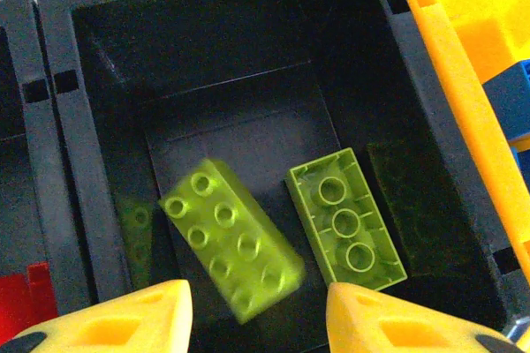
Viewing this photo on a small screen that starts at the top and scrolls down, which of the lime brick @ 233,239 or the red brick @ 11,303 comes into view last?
the red brick
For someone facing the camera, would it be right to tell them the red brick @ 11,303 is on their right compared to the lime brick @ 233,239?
yes
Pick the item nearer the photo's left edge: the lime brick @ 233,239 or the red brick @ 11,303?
the red brick
